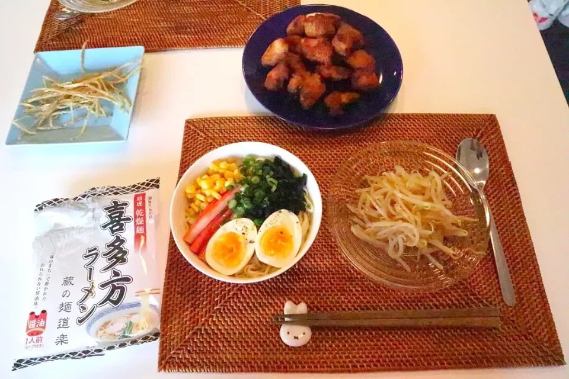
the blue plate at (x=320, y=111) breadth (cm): 20.5
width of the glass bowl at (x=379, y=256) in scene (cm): 18.3
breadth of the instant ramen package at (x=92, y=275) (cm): 13.9
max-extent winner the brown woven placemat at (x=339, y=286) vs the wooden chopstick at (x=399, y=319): brown woven placemat
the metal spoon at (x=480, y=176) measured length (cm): 20.4
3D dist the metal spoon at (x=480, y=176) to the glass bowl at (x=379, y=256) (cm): 16.0
